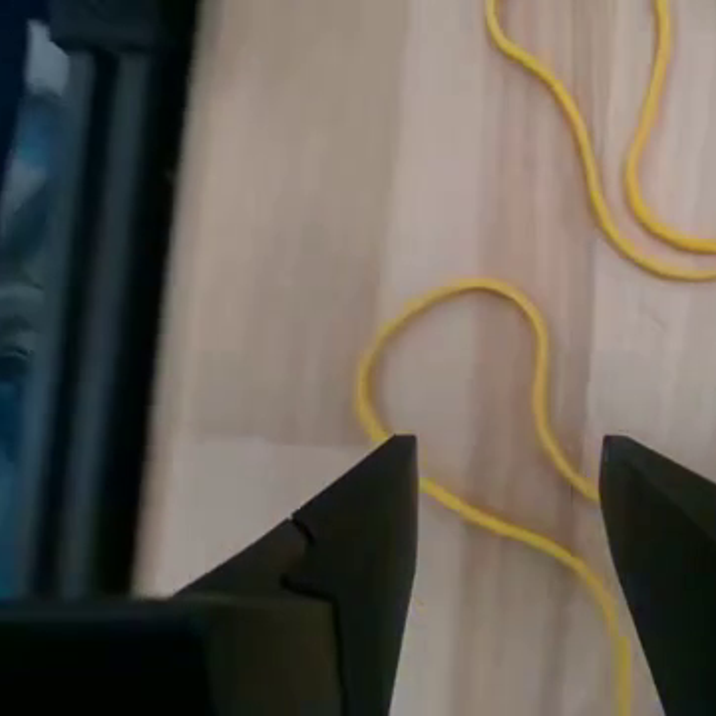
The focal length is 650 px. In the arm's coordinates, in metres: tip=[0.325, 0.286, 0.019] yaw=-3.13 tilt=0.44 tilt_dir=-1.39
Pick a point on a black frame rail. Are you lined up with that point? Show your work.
Black frame rail: pixel (102, 299)
Where the gripper would land: (515, 453)
Gap right in the image ≈ -0.088 m
Gap up in the image ≈ 0.032 m
Image right, in the arm's axes = (cos(yaw), sin(yaw)) = (cos(-3.13), sin(-3.13)) = (-1.000, -0.012)
Image up, in the arm's axes = (-sin(yaw), cos(yaw)) = (0.012, -1.000)
Move = gap right * image right + gap up * image up = -0.088 * (-1.000, -0.012) + 0.032 * (0.012, -1.000) = (0.088, -0.031) m
Goal = tip + move = (0.325, 0.286) + (0.088, -0.031) = (0.413, 0.255) m
Length of the move = sqrt(0.088^2 + (-0.031)^2) = 0.093 m
Lined up (within 0.02 m)? 0.093 >= 0.02, so no
